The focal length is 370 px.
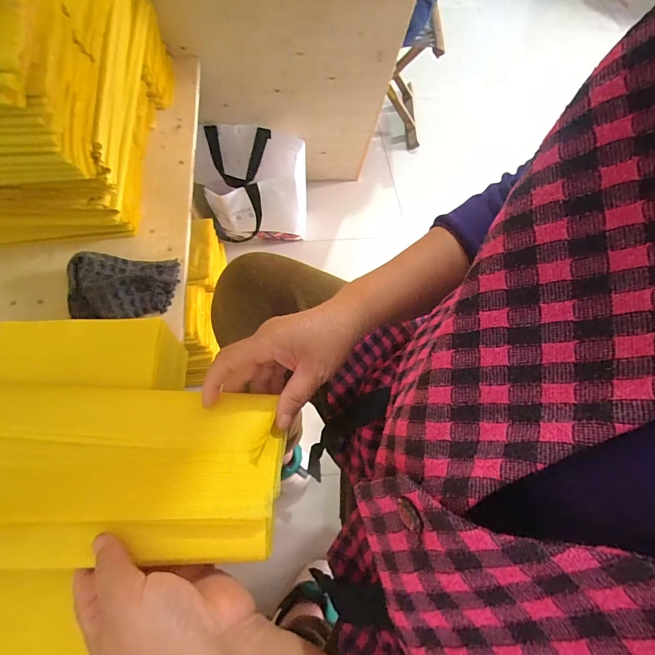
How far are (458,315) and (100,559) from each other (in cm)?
24.3

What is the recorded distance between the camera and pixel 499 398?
0.151 metres

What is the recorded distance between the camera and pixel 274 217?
3.033 feet

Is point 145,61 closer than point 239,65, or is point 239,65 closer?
point 145,61

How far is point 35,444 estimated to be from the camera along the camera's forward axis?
0.911 feet

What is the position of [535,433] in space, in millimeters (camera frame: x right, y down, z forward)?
(78, 40, 138)

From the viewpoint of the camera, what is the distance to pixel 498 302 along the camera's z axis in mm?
154

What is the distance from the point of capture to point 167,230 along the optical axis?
0.510m

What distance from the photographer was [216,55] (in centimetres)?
68.3

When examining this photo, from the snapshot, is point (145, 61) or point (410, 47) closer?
point (145, 61)

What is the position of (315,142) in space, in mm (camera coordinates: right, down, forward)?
(-31, -479, 953)

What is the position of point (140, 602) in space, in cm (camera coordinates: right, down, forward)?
(-9.7, 14.3, 19.1)

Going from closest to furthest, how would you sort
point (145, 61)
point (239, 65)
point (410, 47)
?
point (145, 61)
point (239, 65)
point (410, 47)

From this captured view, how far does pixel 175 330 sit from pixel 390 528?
35.6 centimetres

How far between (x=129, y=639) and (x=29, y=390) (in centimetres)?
22.0

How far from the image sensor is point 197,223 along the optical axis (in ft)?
2.585

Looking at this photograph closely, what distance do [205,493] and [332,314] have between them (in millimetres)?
158

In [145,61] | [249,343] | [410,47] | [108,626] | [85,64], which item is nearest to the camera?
[108,626]

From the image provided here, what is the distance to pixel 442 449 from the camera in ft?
0.520

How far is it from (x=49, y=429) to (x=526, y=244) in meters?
0.345

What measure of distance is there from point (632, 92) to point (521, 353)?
0.101 m

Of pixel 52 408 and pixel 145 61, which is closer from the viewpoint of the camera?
pixel 52 408

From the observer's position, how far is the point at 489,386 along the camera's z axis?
15.3 centimetres
